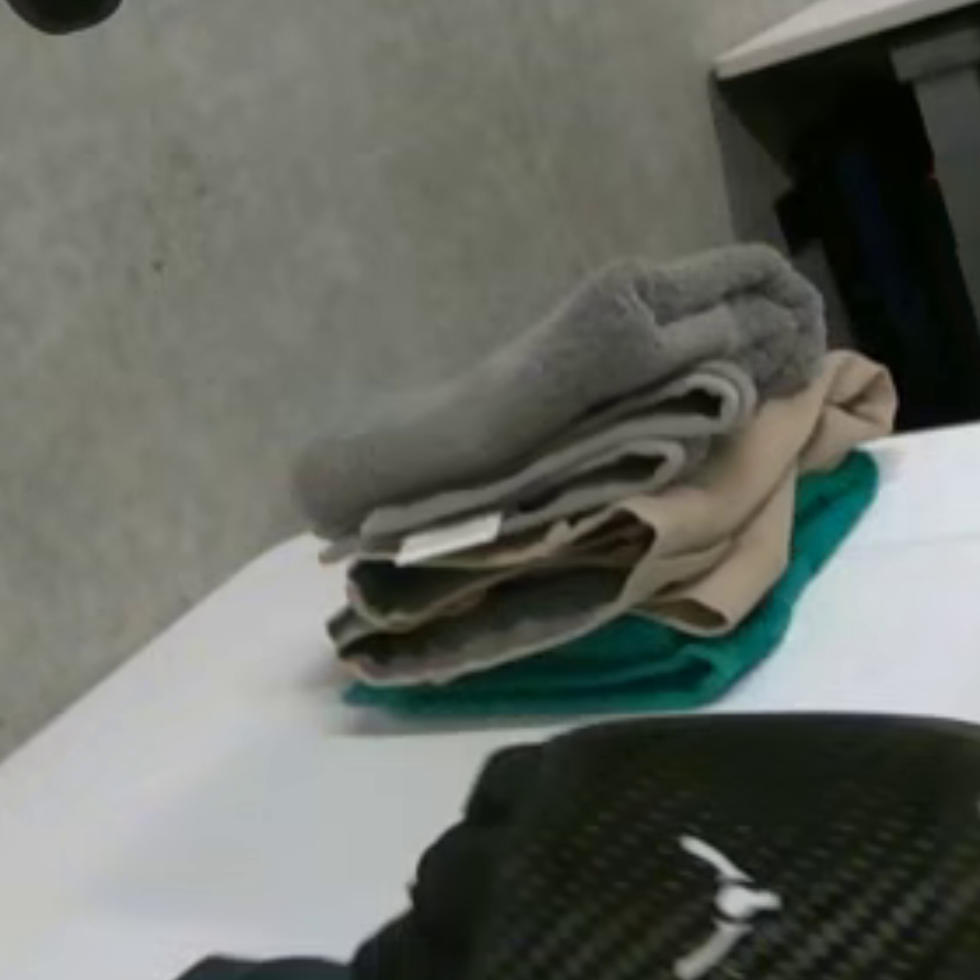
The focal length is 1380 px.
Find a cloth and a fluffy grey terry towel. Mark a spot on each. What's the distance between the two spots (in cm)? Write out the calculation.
Cloth: at (635, 663), depth ≈ 55.8 cm
Fluffy grey terry towel: at (642, 320), depth ≈ 53.8 cm
Gap across the image ≈ 13.9 cm
Depth gap = 55.8 − 53.8 = 2.0 cm
Distance = √(gap across the image² + depth gap²) = √(13.9² + 2.0²) = 14.0 cm
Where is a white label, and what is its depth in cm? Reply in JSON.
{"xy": [463, 533], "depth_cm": 56.1}
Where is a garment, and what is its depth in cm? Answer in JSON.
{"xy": [694, 551], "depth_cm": 53.9}
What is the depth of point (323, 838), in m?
0.555
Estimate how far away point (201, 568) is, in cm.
91.0
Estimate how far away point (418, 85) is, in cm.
121.8
